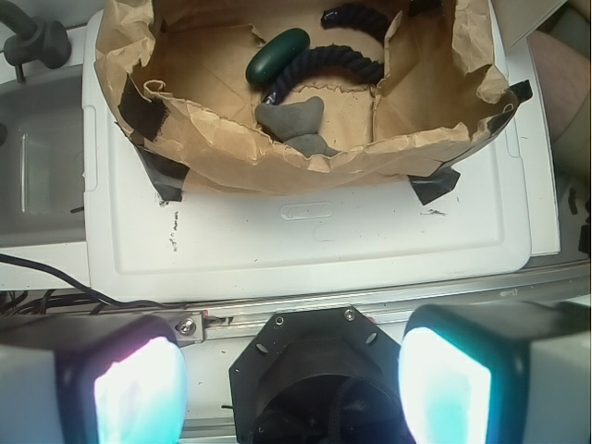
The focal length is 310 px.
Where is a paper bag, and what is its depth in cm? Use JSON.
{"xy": [173, 57], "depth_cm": 27.6}
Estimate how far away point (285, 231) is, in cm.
27.9
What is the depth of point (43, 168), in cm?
29.6
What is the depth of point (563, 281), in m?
0.270
